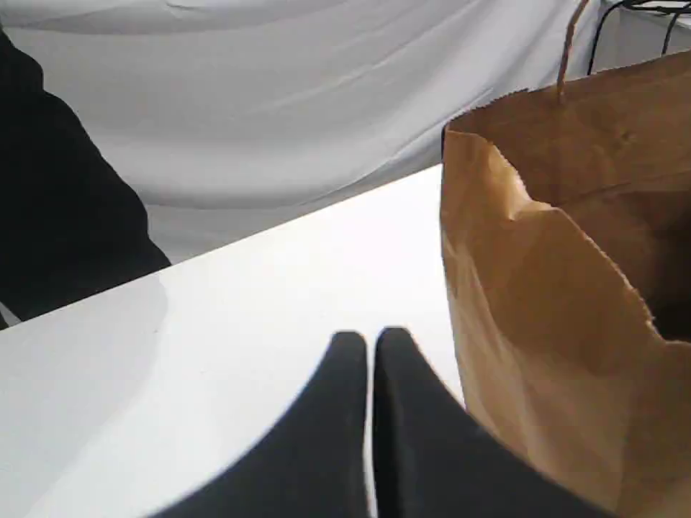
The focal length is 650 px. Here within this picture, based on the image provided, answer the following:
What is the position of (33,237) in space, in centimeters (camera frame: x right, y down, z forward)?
(-32.7, -2.4, 69.2)

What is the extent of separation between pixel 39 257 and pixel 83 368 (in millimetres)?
168

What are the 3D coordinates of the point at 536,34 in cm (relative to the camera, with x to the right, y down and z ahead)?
(43.6, -51.3, 145.0)

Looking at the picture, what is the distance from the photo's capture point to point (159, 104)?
1.191 m

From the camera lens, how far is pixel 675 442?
18.6 cm

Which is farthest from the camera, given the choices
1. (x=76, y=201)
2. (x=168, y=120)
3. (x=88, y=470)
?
(x=168, y=120)

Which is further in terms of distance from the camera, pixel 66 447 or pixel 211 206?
pixel 211 206

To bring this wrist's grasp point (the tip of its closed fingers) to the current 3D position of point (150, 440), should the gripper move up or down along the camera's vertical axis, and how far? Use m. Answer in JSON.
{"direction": "down", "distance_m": 0.120}

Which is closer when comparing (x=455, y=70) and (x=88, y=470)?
(x=88, y=470)

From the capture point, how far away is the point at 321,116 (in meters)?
1.363

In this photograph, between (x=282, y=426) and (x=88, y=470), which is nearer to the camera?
(x=282, y=426)

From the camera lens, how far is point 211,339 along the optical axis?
608mm

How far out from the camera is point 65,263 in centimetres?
72.7

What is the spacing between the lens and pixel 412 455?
76mm

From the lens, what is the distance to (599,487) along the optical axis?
20.9 centimetres

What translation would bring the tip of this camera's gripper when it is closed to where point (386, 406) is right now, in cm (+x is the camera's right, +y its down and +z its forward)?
(0.2, -0.1, -3.0)

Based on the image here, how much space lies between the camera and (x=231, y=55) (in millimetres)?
1190

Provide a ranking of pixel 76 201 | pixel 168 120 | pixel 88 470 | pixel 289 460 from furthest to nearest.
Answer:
pixel 168 120 → pixel 76 201 → pixel 88 470 → pixel 289 460

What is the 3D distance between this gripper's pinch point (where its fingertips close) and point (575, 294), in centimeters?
10.2

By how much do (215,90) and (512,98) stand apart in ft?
3.381

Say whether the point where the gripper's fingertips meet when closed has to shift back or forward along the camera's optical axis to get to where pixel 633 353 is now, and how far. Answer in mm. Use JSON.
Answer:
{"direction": "forward", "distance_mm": 56}

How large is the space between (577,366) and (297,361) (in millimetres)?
387

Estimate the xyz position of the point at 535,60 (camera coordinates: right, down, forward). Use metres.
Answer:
(0.450, -0.468, 1.505)

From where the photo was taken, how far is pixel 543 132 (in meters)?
0.283

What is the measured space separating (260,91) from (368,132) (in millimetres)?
287

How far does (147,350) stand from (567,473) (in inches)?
18.45

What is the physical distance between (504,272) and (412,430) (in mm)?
157
